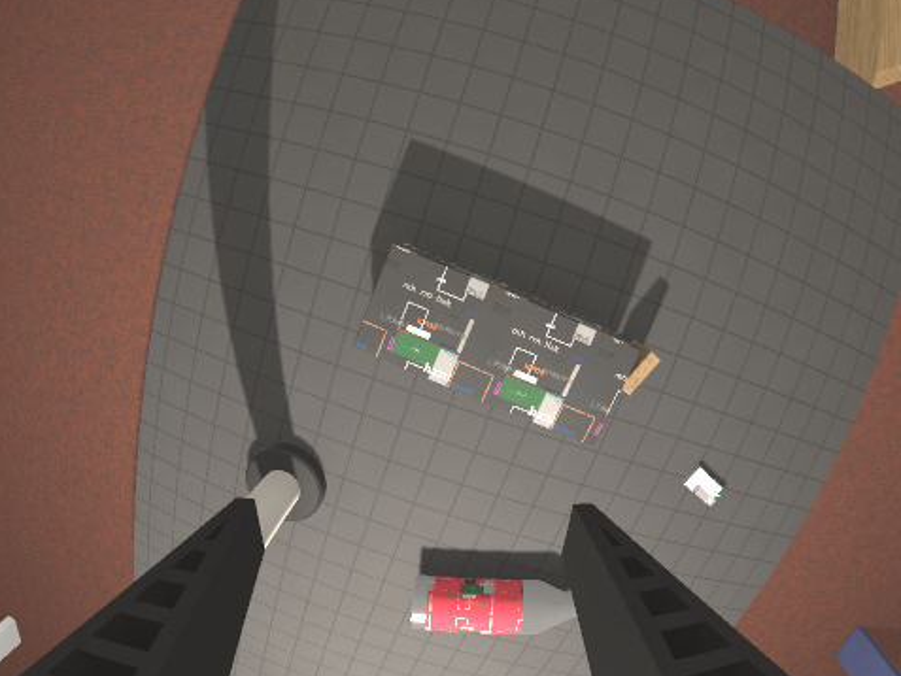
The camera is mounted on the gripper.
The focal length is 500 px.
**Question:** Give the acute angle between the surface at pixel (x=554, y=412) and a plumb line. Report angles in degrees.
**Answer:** approximately 90 deg

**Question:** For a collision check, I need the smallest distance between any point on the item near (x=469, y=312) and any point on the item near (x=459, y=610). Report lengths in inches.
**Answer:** approximately 7 inches

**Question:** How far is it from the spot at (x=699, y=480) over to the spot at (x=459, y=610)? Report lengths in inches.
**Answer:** approximately 11 inches

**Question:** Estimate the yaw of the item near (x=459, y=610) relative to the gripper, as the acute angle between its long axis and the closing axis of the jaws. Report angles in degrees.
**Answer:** approximately 1 deg

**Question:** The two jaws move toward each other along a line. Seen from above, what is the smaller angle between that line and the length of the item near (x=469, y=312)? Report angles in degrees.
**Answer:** approximately 21 deg

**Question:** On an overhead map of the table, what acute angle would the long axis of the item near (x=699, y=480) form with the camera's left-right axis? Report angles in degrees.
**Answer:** approximately 39 deg

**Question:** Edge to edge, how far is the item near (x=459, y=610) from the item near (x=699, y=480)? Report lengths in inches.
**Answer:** approximately 6 inches

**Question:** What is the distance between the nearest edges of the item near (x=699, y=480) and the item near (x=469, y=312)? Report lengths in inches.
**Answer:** approximately 6 inches

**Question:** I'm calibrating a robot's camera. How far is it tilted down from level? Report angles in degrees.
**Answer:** approximately 78 deg

